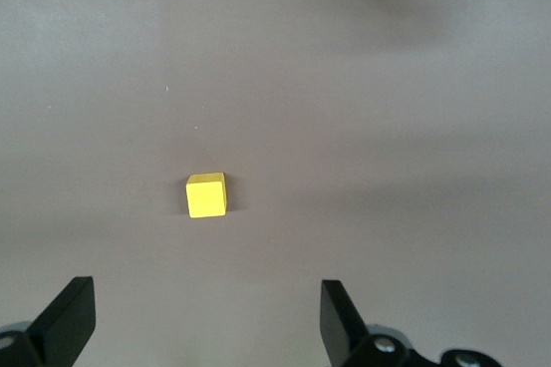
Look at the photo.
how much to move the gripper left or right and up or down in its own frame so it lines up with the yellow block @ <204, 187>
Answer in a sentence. The in-plane displacement from the gripper axis to the yellow block @ <204, 187> amounts to 2.9 cm to the left and 3.4 cm down.
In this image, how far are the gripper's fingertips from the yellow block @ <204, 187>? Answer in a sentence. The distance separating the yellow block @ <204, 187> from the fingertips is 35.8 cm.
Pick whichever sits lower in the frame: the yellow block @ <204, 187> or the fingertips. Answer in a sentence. In the frame, the fingertips appear lower than the yellow block @ <204, 187>.
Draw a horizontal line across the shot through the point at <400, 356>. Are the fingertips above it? Yes.
